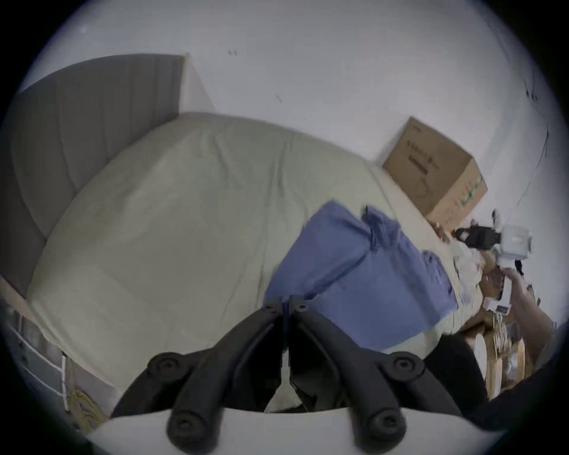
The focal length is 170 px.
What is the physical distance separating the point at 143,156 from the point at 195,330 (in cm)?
49.8

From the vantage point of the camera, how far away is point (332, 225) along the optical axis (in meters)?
0.400

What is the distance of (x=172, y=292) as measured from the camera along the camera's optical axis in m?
0.196

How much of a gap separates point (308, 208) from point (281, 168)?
0.602ft

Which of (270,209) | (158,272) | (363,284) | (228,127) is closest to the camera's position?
(158,272)

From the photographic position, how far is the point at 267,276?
264 mm

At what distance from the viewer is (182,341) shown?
0.159m

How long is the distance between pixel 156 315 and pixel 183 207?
21.1cm

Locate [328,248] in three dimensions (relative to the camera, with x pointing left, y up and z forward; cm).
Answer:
(-9.1, -4.3, 34.3)

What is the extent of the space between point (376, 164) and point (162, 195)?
1.341 metres

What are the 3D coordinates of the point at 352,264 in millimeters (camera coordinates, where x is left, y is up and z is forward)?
(-146, -77, 339)

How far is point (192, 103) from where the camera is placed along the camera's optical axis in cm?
73.5

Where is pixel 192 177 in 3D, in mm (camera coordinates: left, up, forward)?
(226, 125, 362)

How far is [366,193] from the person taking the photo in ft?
2.048

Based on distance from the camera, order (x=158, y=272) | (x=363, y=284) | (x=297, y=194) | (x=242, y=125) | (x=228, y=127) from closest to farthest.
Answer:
(x=158, y=272)
(x=363, y=284)
(x=297, y=194)
(x=228, y=127)
(x=242, y=125)

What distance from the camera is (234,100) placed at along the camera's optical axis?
2.545 feet

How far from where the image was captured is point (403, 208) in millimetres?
706

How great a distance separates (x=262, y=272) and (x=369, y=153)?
125.5cm

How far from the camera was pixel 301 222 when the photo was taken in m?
0.375

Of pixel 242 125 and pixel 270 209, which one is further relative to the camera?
pixel 242 125

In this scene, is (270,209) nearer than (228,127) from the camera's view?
Yes

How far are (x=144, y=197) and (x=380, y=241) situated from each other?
0.598 m

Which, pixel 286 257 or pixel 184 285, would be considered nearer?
pixel 184 285
